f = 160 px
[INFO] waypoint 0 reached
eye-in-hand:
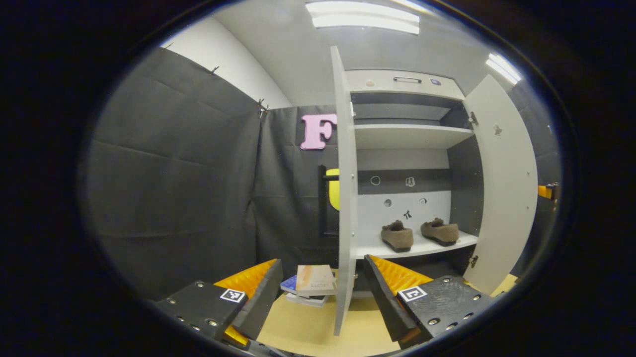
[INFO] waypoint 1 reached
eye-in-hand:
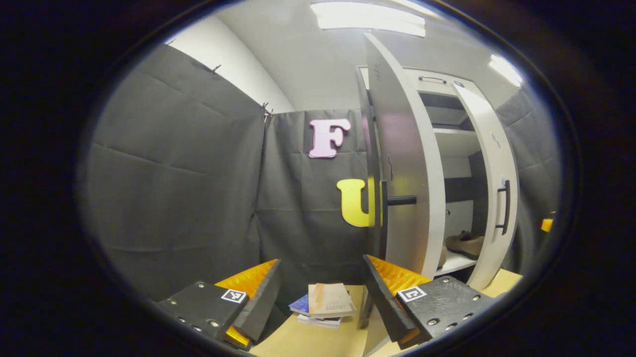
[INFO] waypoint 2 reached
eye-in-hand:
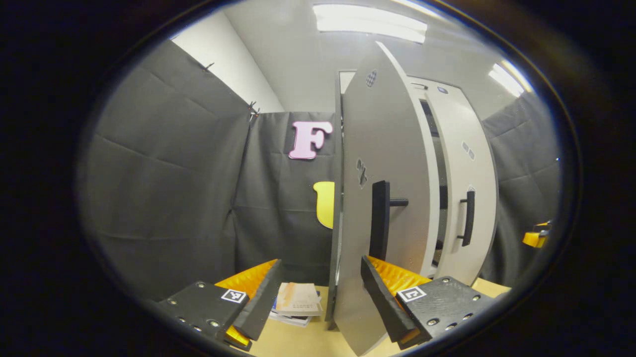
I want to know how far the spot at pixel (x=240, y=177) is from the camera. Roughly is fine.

39 inches

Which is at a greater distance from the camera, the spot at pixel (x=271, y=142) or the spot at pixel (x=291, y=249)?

the spot at pixel (x=271, y=142)

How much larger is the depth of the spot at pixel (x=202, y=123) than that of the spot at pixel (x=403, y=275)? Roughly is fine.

24 inches

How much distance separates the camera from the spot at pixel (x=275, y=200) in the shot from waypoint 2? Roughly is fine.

38 inches

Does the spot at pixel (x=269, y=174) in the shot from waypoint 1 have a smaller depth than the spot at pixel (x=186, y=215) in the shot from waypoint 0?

no

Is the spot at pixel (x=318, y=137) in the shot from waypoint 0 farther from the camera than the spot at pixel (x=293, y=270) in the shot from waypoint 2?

yes

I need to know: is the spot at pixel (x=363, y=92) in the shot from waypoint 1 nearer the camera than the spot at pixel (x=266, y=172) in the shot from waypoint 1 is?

yes

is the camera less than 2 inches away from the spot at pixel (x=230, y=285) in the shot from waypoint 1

no

